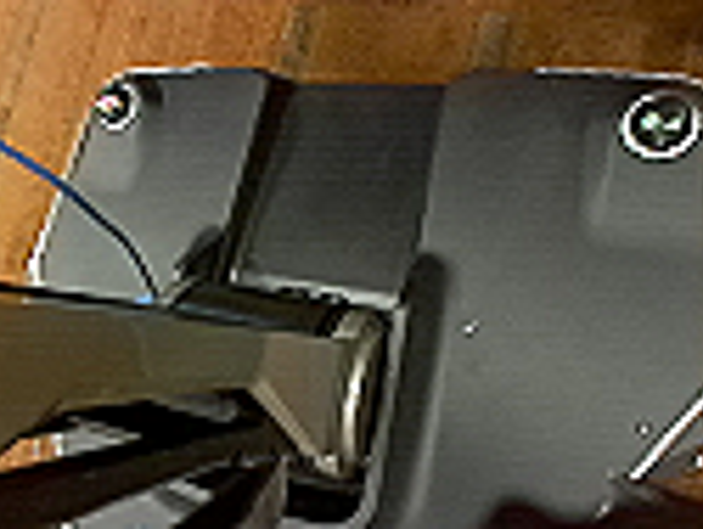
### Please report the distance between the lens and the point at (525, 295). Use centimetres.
About 39 centimetres from the camera.

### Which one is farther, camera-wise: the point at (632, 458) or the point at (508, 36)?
The point at (508, 36) is further.

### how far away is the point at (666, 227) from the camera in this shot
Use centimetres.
Approximately 37 centimetres.

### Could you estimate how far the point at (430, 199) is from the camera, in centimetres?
Depth: 43 centimetres.

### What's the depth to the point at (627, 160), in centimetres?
The depth is 39 centimetres.

